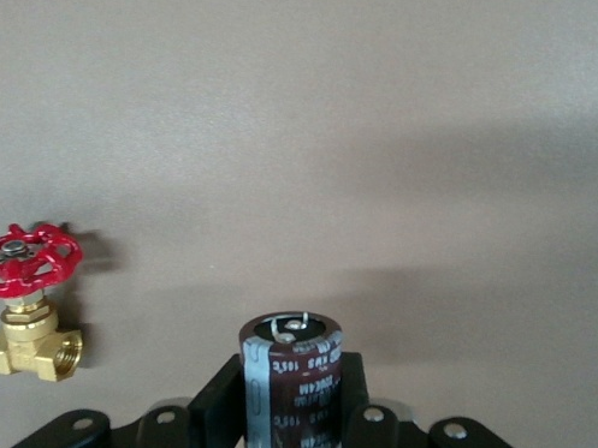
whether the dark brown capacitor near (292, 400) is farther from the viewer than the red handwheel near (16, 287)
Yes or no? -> No.
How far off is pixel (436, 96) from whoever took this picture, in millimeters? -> 205 millimeters.
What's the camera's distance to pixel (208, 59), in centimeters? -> 21.5 centimeters.
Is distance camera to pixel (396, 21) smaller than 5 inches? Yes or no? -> No.
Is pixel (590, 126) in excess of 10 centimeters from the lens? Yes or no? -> Yes.
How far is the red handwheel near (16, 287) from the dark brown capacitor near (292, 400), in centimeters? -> 13.6 centimeters.
